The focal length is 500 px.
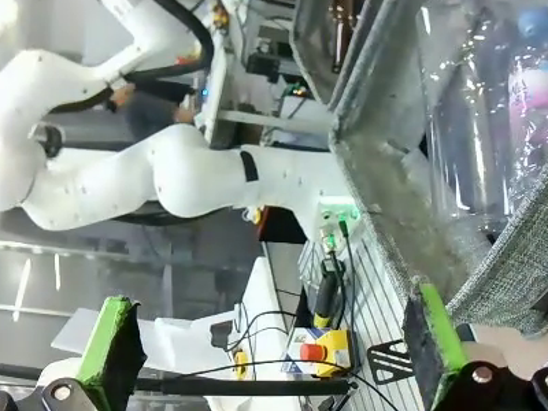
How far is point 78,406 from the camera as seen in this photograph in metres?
0.09

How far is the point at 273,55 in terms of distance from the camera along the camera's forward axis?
2.07m

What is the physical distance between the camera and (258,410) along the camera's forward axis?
1.08 m

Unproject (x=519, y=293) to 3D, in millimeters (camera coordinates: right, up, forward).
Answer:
(151, -55, 279)

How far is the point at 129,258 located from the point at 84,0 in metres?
3.03

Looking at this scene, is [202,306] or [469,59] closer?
[469,59]

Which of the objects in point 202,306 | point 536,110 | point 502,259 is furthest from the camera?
point 202,306

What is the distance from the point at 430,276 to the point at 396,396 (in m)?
0.49

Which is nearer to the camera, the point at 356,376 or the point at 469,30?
the point at 469,30

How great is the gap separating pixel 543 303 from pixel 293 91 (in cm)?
192.3

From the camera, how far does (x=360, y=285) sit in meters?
0.92

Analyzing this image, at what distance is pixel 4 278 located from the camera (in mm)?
3091

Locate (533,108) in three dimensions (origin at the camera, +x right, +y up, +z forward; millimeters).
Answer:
(174, 63, 299)

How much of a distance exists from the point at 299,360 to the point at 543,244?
0.72 metres

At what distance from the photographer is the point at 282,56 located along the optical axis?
2.07 meters

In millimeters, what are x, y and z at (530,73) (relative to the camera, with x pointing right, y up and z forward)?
(178, 89, 307)

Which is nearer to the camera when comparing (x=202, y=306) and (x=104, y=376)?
(x=104, y=376)

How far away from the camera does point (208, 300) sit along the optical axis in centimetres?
366.9

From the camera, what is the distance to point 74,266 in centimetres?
343.2

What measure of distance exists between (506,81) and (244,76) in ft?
6.05

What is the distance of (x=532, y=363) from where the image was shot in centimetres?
34.4

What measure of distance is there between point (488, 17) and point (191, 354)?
1.00m

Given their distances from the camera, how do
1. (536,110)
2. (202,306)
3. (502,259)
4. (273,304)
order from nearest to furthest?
(502,259), (536,110), (273,304), (202,306)
